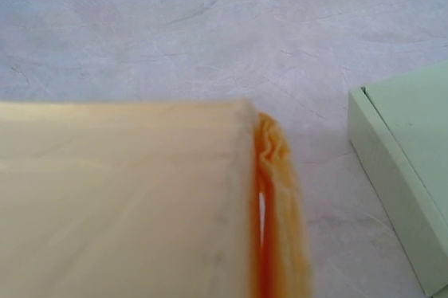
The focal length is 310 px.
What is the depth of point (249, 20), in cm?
28.0
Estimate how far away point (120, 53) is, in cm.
29.9
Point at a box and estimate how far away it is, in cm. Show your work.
Pixel: (429, 128)
Edges: (429, 68), (429, 295)
Size in pixels = 295 - 68 = 227 px
Actual size ≈ 10.8 cm
Distance = focal length * actual size / size in pixels = 310 * 10.8 / 227 = 14.7 cm
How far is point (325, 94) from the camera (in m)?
0.216
